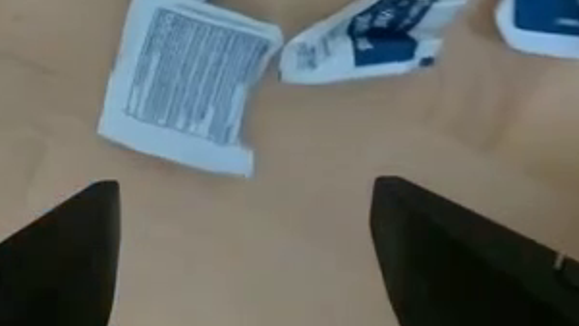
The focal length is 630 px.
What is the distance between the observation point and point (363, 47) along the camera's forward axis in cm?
18.2

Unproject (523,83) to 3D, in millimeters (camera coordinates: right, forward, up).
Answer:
(70, 202, 25)

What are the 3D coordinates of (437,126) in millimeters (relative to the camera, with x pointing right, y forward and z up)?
(44, 202, 12)

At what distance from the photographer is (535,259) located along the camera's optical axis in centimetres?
8.0

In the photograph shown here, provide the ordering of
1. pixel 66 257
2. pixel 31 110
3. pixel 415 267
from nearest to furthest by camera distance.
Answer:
1. pixel 66 257
2. pixel 415 267
3. pixel 31 110

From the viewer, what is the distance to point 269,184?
19.9 centimetres

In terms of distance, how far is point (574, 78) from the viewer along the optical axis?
0.671 feet

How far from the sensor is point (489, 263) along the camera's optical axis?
7.8 centimetres

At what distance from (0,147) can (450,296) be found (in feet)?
0.467

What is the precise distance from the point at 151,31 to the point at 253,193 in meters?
0.060

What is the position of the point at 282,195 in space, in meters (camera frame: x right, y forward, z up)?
(-0.003, 0.201, -0.010)

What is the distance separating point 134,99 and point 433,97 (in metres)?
0.091

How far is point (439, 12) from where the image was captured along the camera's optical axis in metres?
0.181

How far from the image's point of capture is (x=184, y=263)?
20.3cm

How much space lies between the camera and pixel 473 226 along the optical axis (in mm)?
90

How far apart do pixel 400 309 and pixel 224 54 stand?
10.1 centimetres

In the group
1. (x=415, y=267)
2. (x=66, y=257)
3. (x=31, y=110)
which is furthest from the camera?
(x=31, y=110)

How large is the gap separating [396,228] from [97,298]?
0.152ft

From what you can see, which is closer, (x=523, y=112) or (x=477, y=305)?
(x=477, y=305)

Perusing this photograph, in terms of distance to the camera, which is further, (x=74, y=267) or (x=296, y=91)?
(x=296, y=91)

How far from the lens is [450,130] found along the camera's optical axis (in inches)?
8.01

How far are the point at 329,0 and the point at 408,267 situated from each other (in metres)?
0.104

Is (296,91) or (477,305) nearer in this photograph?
(477,305)
